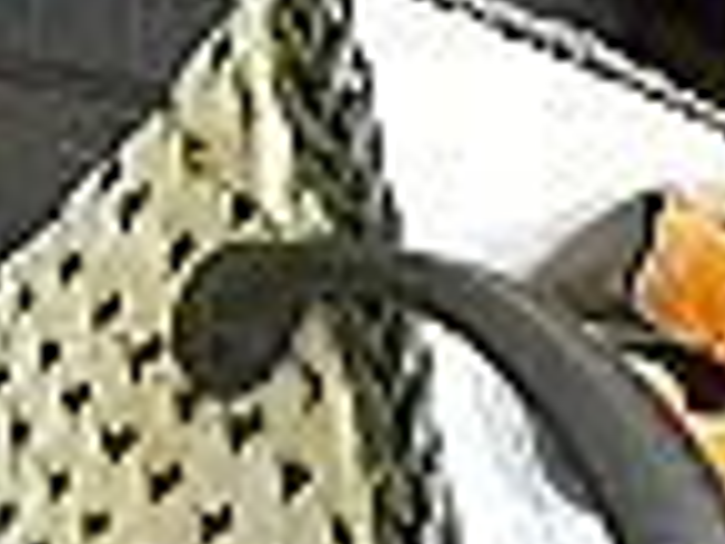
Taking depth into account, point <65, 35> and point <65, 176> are seven inches apart.
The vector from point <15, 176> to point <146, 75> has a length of nine inches.
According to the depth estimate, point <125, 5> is forty-nine inches from the camera.
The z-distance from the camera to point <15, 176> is forty-three inches.
